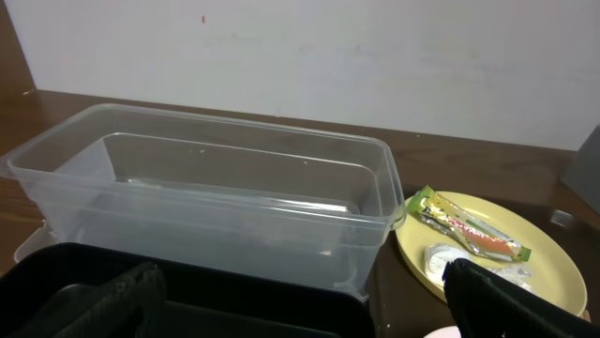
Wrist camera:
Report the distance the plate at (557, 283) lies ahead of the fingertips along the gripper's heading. 0.152 metres
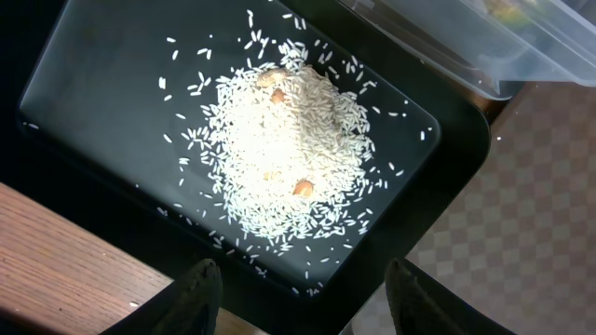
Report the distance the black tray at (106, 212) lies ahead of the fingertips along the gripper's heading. 0.093 metres
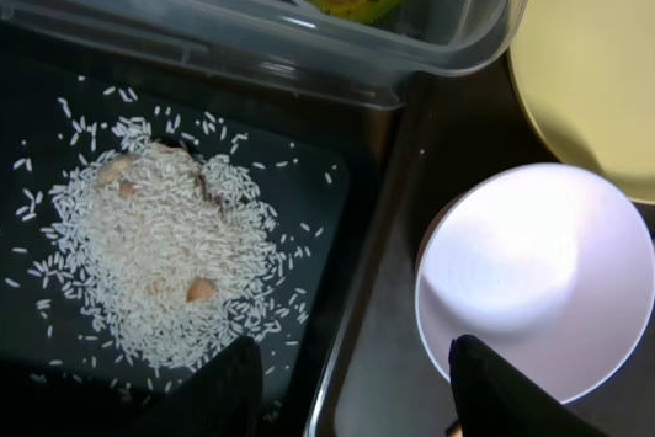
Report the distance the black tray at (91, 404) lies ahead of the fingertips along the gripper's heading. 0.079 metres
